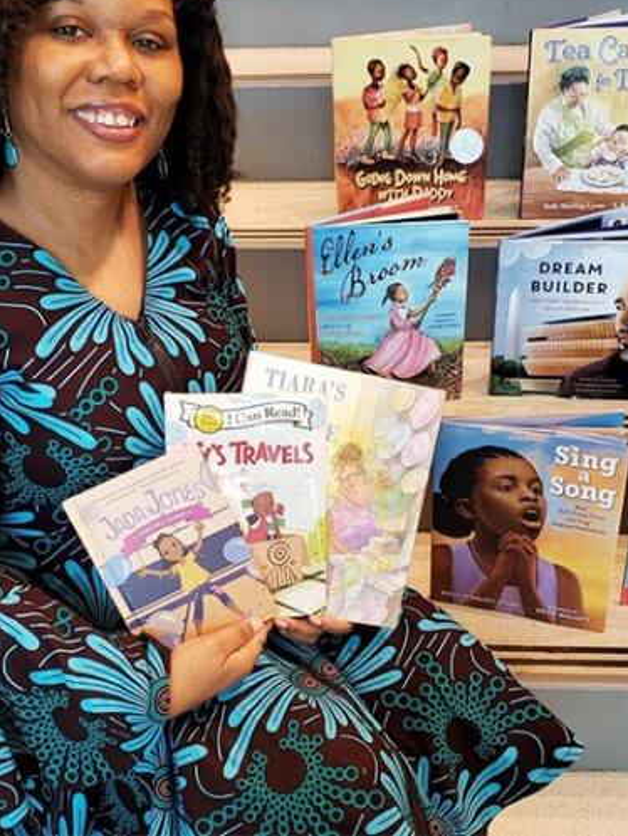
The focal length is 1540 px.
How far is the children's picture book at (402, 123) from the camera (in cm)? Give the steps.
Edges: (467, 25), (468, 220)
Physical span ≈ 29.3 cm
Span in pixels = √((468 - 467)² + (220 - 25)²) = 195 px
Distance = focal length × physical span / span in pixels = 1540 × 29.3 / 195 = 231.4 cm
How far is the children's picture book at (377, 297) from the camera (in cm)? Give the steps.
Edges: (416, 198), (416, 383)
Physical span ≈ 24.5 cm
Span in pixels = 383 - 198 = 185 px
Distance = focal length × physical span / span in pixels = 1540 × 24.5 / 185 = 203.9 cm
